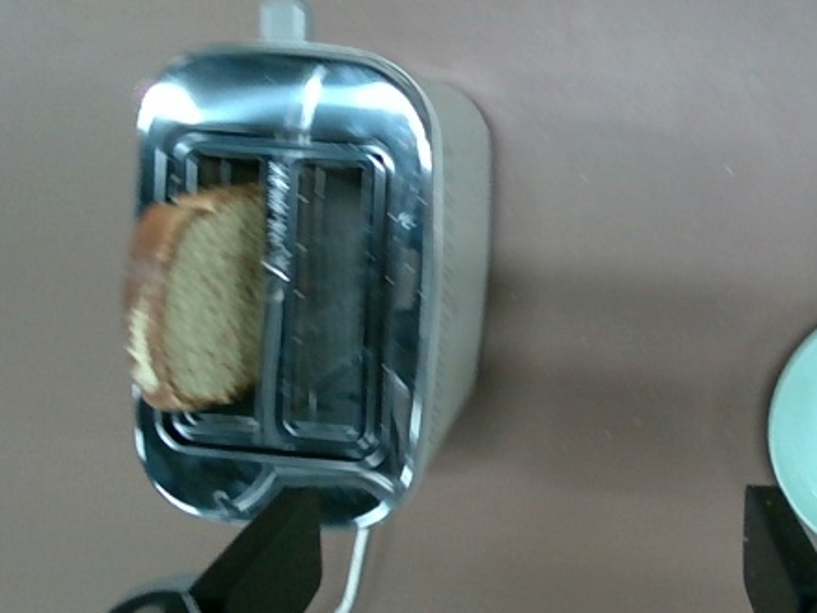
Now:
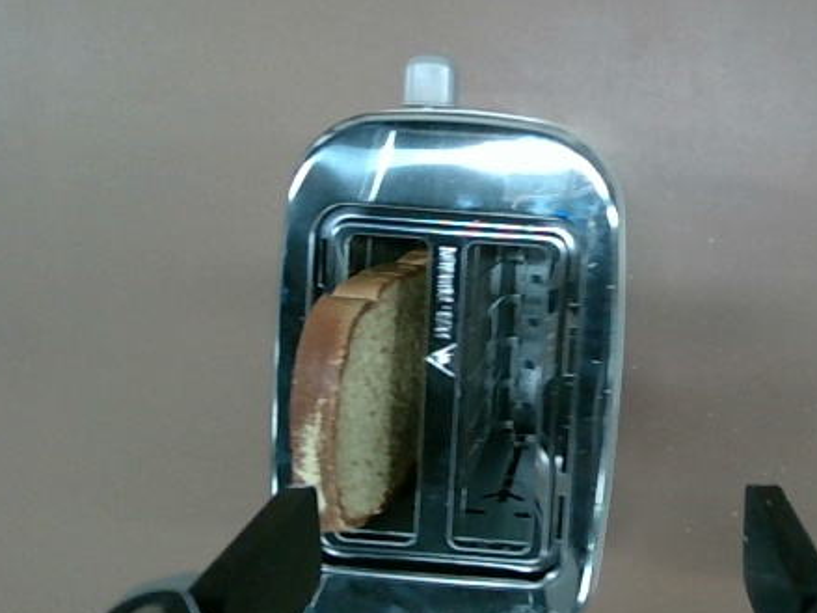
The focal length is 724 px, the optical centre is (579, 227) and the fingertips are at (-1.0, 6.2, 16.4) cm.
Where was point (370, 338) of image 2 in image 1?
[205, 242]
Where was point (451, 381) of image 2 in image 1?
[285, 283]
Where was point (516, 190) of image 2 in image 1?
[338, 114]
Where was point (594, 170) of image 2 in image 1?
[411, 97]
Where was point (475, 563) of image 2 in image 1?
[307, 445]
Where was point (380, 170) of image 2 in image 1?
[219, 96]
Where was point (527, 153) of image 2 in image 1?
[348, 81]
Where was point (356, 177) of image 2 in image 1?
[197, 103]
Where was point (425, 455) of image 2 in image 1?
[264, 349]
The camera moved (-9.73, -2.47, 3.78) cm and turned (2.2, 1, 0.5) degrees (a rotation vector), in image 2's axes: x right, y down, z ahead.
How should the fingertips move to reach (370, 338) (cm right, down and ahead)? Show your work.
In image 1: (205, 242)
Lens distortion: small
Corrected for the turn = (205, 242) rotated by (-2.2, -1, -0.5) degrees = (188, 273)
Disparity in x = 188 - 370 = -182 px
Pixels from centre = 188 - 579 = -391 px
Depth = (focal length * move right - pixels from centre * move ahead) / disparity = (724 * (-9.73) - (-391) * 3.78) / (-182) = (-7044.52 - (-1477.98)) / (-182) = -5566.54 / (-182) = 30.6 cm
Right of the camera = (x - centre x) * depth / focal length = (370 - 579) * 30.6 / 724 = -8.8 cm
Down from the camera = (y - centre y) * depth / focal length = (338 - 227) * 30.6 / 724 = 4.7 cm
Offset = (right, down, depth) - fingertips = (-8.8, 4.7, 30.6) - (-1.0, 6.2, 16.4) = (-7.8, -1.5, 14.2) cm
Between the fingers? no
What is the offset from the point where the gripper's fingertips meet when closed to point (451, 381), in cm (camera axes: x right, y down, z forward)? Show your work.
In image 1: (285, 283)
Lens distortion: small
Corrected for the turn = (285, 283) rotated by (-2.2, -1, -0.5) degrees = (270, 314)
Disparity in x = 270 - 451 = -181 px
Pixels from centre = 270 - 579 = -309 px
Depth = (focal length * move right - pixels from centre * move ahead) / disparity = (724 * (-9.73) - (-309) * 3.78) / (-181) = (-7044.52 - (-1168.02)) / (-181) = -5876.5 / (-181) = 32.5 cm
Right of the camera = (x - centre x) * depth / focal length = (451 - 579) * 32.5 / 724 = -5.7 cm
Down from the camera = (y - centre y) * depth / focal length = (381 - 227) * 32.5 / 724 = 6.9 cm
Offset = (right, down, depth) - fingertips = (-5.7, 6.9, 32.5) - (-1.0, 6.2, 16.4) = (-4.7, 0.7, 16.1) cm
Between the fingers? no
